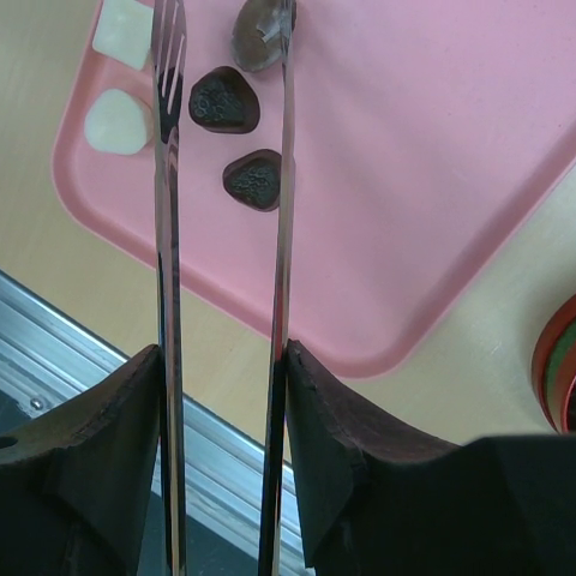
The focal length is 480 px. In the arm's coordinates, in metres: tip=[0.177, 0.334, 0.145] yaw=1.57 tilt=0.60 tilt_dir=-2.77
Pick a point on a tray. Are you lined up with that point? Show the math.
Tray: pixel (445, 113)
Where the gripper would land if it went straight down: (282, 262)
Error right in the picture: about 0.072 m
Error up in the picture: about 0.072 m
Picture right, in the arm's axes = (cos(yaw), sin(yaw)) = (cos(1.57), sin(1.57)) = (0.001, 1.000)
Picture up, in the arm's axes = (-sin(yaw), cos(yaw)) = (-1.000, 0.001)
Move = error right * picture right + error up * picture up = 0.072 * (0.001, 1.000) + 0.072 * (-1.000, 0.001) = (-0.072, 0.072) m
Goal = tip + move = (0.177, 0.334) + (-0.072, 0.072) = (0.105, 0.406) m
Length of the move = sqrt((-0.072)^2 + 0.072^2) = 0.102 m
Lined up (within 0.02 m)? 0.102 >= 0.02, so no
